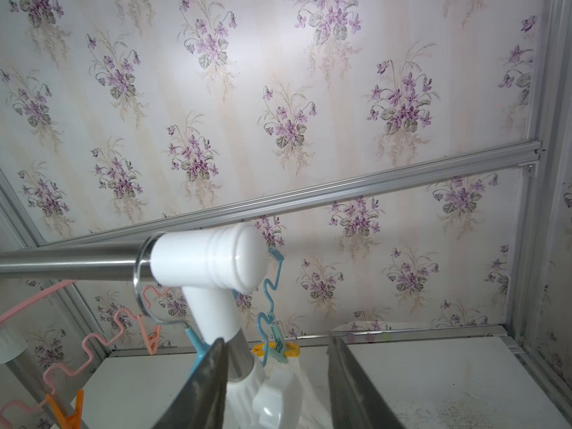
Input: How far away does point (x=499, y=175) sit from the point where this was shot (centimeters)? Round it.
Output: Approximately 51 cm.
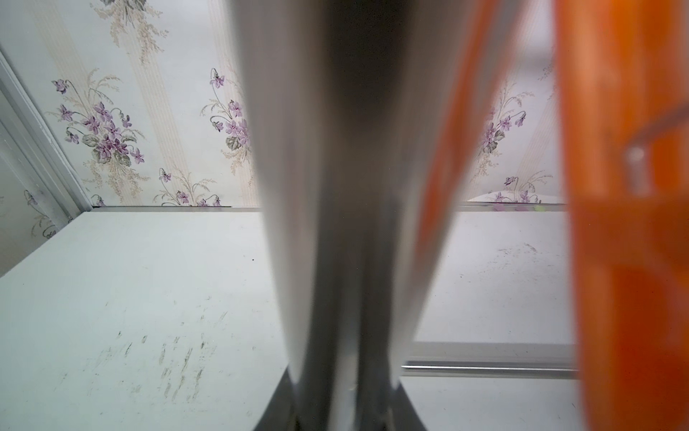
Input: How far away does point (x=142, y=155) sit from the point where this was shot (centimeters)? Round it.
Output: Approximately 41 cm.
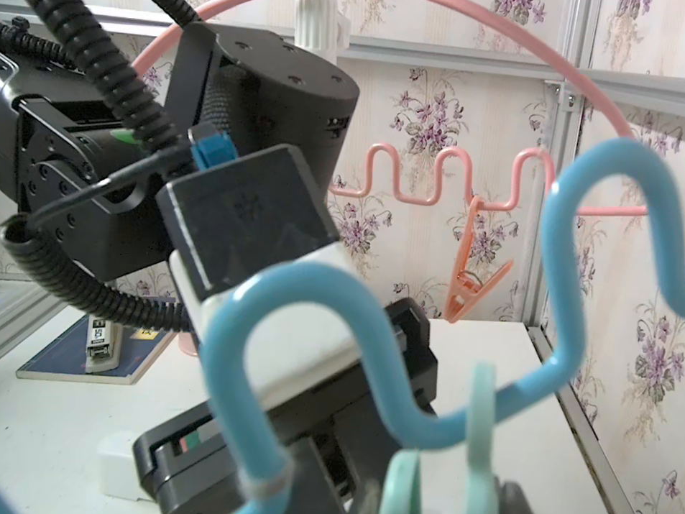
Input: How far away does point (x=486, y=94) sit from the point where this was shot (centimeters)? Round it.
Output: Approximately 72 cm.
